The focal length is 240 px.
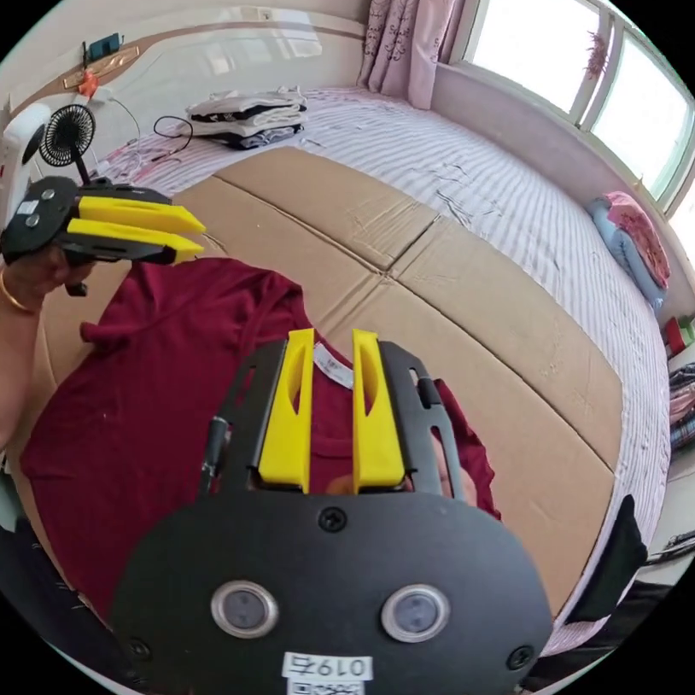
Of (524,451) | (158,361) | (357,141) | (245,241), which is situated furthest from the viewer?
(357,141)

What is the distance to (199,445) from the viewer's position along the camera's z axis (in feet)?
0.758

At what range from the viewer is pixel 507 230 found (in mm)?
606

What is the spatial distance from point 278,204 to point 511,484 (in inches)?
25.71

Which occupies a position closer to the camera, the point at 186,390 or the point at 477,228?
the point at 186,390

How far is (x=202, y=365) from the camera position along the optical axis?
0.271 meters

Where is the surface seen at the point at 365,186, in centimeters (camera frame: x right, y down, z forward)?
(5.1, -39.3, 51.3)

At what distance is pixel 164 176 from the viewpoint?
1.522 feet

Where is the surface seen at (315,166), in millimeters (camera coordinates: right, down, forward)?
(-78, -482, 532)

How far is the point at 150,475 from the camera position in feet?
0.650

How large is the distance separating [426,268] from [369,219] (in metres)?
0.158

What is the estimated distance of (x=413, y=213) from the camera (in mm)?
490

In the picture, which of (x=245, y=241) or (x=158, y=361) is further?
(x=245, y=241)

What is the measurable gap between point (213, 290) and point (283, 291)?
0.363 ft

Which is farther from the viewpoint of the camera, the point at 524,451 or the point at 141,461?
the point at 524,451

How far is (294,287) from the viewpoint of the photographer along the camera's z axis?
1.092 feet

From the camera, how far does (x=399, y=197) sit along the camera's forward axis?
0.512 meters

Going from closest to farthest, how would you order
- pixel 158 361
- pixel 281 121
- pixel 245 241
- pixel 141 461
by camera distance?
1. pixel 141 461
2. pixel 158 361
3. pixel 245 241
4. pixel 281 121

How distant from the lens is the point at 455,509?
4.8cm

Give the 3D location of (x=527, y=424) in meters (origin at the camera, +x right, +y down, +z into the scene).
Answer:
(0.291, 0.127, 0.320)

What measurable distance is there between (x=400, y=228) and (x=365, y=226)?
0.249 feet

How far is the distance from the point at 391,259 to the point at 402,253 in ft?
0.110

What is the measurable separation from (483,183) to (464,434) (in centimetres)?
94.8
